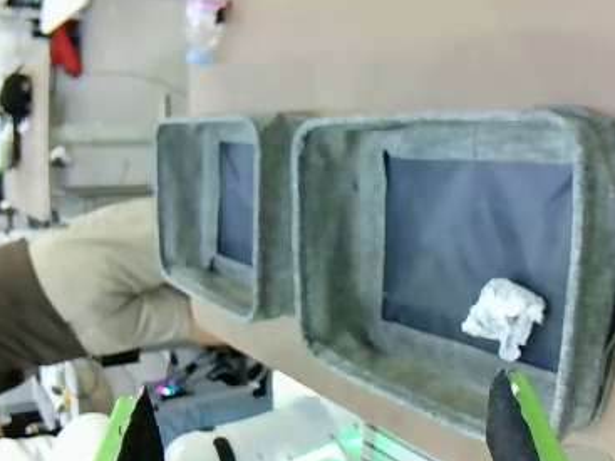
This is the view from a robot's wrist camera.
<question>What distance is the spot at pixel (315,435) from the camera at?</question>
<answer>I'd estimate 0.886 meters.</answer>
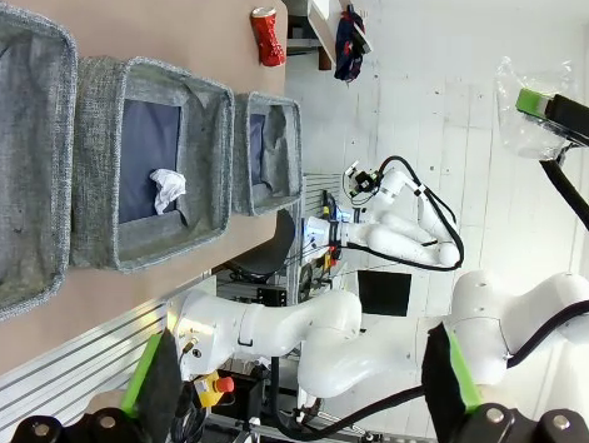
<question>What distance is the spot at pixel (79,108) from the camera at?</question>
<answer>I'd estimate 0.403 meters.</answer>
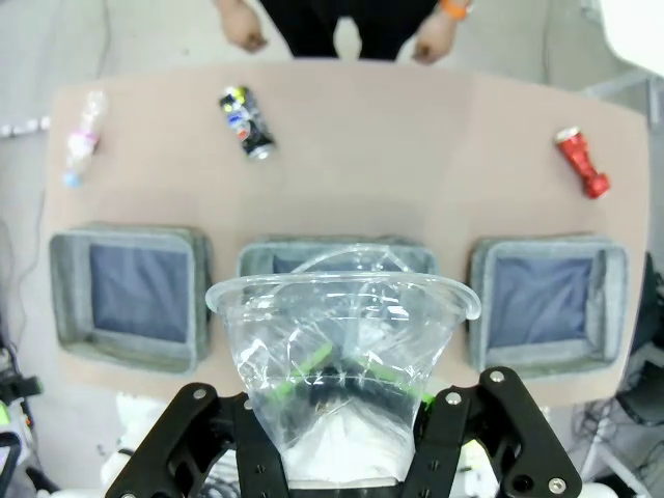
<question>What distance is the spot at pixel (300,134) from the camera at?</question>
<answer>I'd estimate 0.575 meters.</answer>
